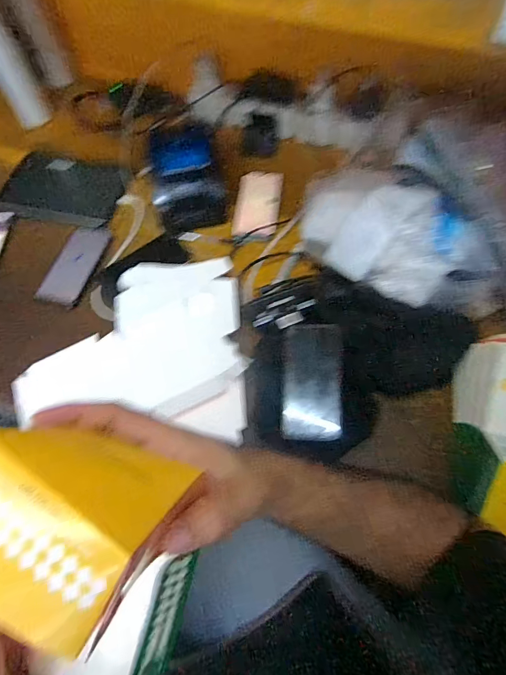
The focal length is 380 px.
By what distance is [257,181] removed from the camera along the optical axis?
76.0 cm

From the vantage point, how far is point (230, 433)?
0.529 meters

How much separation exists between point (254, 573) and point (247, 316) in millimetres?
347

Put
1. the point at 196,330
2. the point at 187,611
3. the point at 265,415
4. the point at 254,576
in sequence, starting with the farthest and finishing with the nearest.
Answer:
the point at 196,330 → the point at 265,415 → the point at 254,576 → the point at 187,611

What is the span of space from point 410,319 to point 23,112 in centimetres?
92.1

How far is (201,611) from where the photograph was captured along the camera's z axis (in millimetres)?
391

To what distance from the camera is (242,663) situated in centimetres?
38.2

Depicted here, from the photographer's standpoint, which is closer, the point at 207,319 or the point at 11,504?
the point at 11,504

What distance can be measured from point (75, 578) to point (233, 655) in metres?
0.324

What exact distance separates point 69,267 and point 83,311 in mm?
92

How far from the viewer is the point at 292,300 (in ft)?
1.946

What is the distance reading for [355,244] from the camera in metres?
0.530

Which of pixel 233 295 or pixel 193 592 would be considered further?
pixel 233 295

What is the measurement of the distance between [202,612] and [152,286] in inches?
17.63

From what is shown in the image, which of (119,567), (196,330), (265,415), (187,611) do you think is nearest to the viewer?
(119,567)

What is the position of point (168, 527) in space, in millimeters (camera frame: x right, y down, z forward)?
(-48, 108, 215)

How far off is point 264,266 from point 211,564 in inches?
18.15

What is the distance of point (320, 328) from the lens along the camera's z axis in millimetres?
574

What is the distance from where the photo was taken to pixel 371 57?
0.663 metres

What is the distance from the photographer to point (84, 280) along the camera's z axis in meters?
0.668

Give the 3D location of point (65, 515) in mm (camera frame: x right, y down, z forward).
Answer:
(-80, 76, 160)

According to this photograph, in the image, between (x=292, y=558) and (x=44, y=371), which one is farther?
(x=44, y=371)

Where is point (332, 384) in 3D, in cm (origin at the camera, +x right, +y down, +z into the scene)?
(11.1, 6.6, 53.7)
